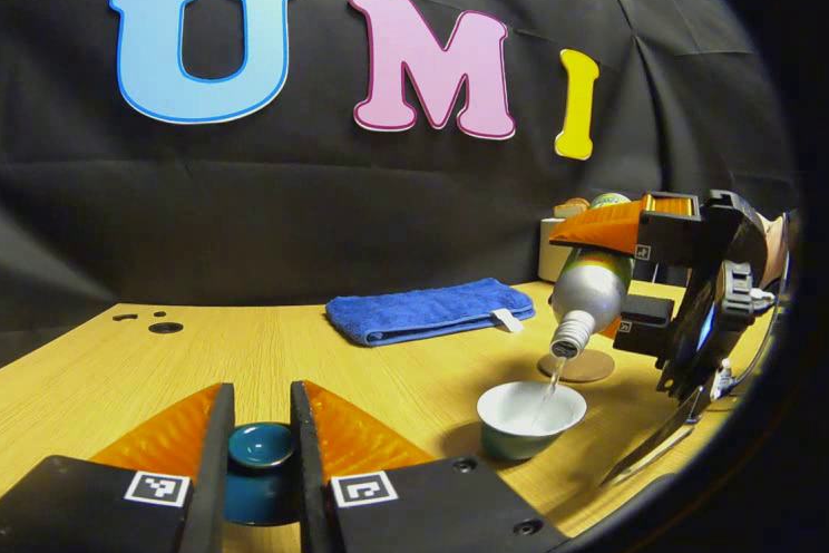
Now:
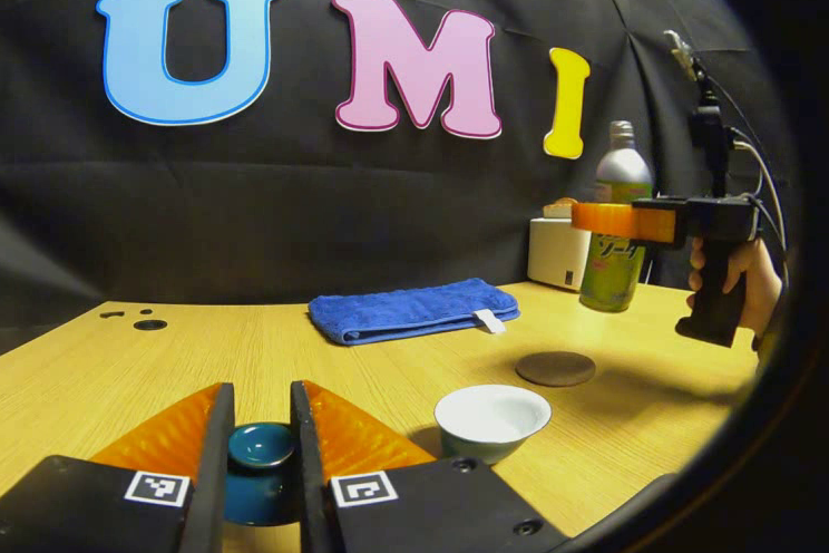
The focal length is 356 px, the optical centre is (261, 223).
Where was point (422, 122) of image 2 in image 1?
[439, 122]
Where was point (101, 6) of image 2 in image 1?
[115, 2]
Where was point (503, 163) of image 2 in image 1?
[516, 163]
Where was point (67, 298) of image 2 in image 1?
[78, 300]
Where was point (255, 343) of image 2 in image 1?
[275, 346]
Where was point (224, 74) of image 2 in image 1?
[242, 72]
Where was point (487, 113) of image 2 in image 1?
[501, 113]
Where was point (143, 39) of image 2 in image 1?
[158, 36]
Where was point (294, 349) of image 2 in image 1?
[315, 351]
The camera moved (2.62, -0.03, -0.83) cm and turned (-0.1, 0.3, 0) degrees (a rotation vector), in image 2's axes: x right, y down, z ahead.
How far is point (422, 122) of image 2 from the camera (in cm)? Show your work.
In image 1: (439, 122)
Lens distortion: too large to triangulate
Depth ≈ 58.9 cm
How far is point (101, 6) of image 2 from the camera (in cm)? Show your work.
In image 1: (115, 2)
Lens distortion: too large to triangulate
Depth ≈ 48.2 cm
